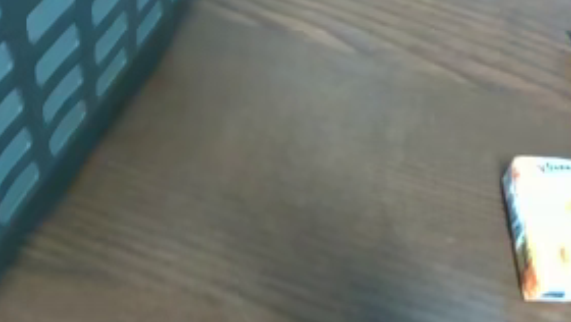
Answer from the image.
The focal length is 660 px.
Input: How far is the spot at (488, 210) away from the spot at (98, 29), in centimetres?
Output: 20.6 cm.
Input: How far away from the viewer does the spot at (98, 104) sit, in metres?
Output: 0.319 m.
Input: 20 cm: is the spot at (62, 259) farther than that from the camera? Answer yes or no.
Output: Yes.
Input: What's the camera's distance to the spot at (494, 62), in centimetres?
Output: 40.4 cm.
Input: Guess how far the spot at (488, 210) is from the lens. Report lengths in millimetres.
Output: 341 mm.
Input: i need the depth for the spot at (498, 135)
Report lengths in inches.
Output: 14.6 in.
